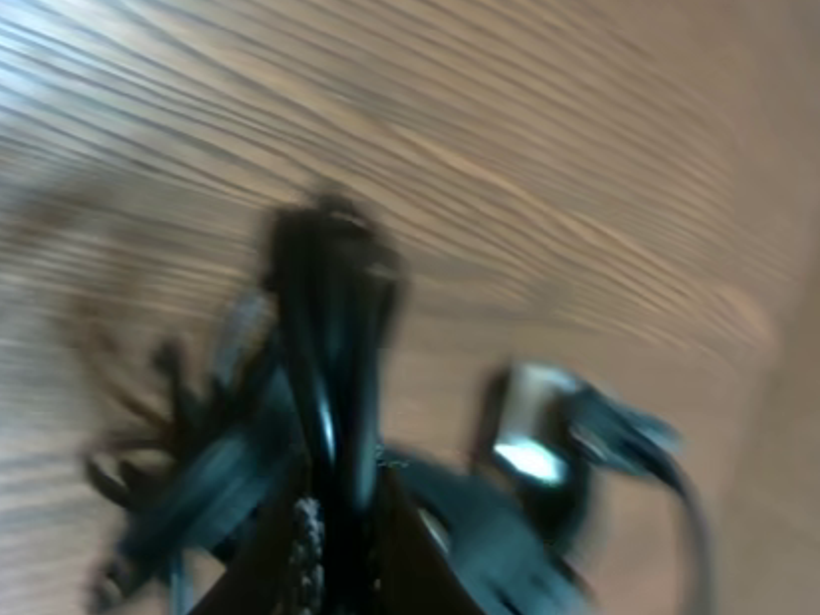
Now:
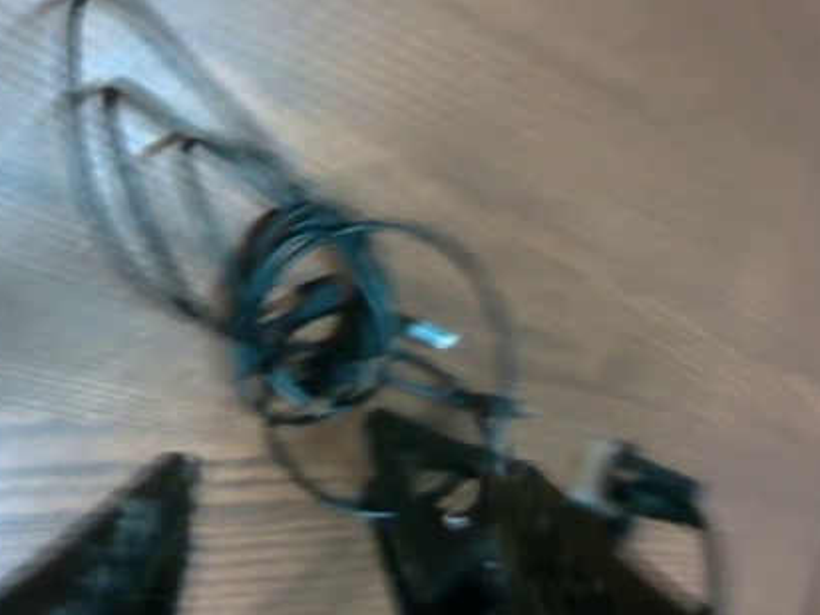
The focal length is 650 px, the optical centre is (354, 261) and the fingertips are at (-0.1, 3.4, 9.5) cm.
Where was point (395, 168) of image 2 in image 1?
[285, 82]
